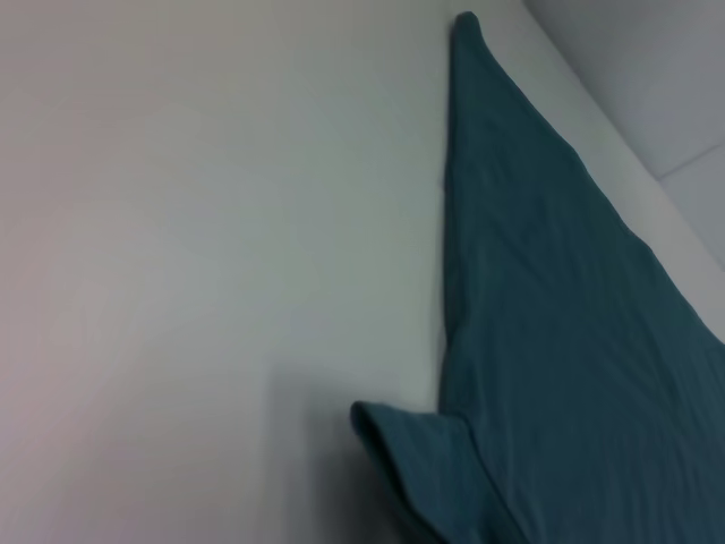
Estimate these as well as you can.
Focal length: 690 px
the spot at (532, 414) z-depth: 0.339 m
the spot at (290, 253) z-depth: 0.255 m
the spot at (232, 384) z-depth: 0.203 m
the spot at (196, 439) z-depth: 0.185 m
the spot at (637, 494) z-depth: 0.392 m
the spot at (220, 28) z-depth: 0.293 m
